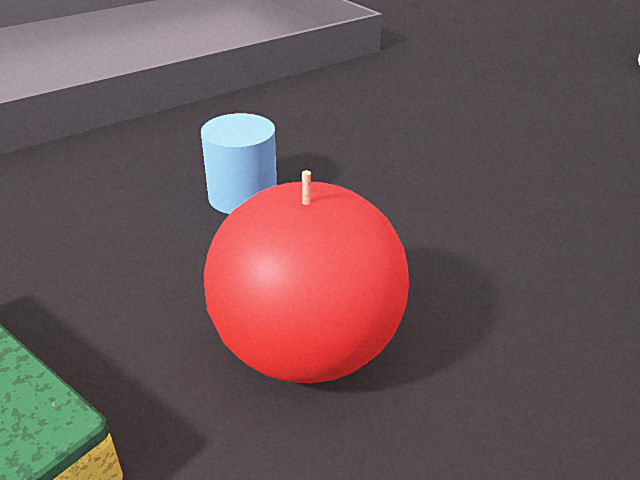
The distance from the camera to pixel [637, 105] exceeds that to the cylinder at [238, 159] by 5 inches.
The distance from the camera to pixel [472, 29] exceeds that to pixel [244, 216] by 12 inches.
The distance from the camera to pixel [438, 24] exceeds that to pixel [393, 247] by 13 inches.
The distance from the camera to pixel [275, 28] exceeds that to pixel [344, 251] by 12 inches.
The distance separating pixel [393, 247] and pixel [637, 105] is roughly 11 inches.
